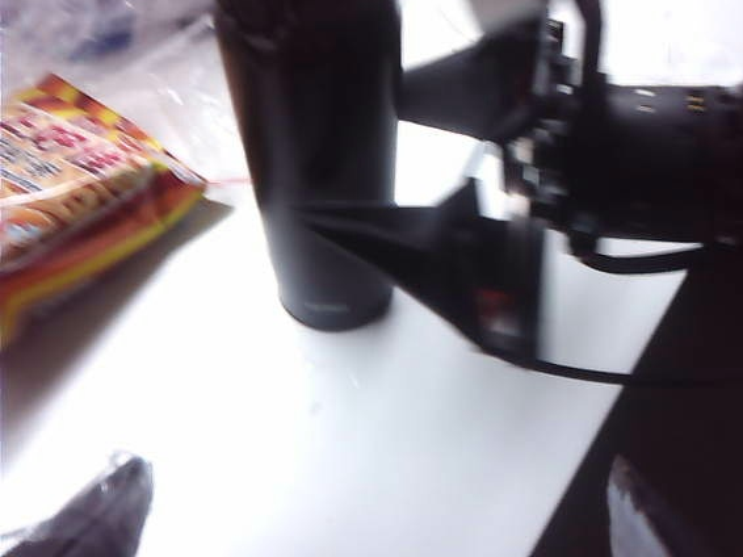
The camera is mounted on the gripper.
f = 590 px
How far is it from the fingertips to the snack bag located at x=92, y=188?
(A) 53 cm
(B) 27 cm
B
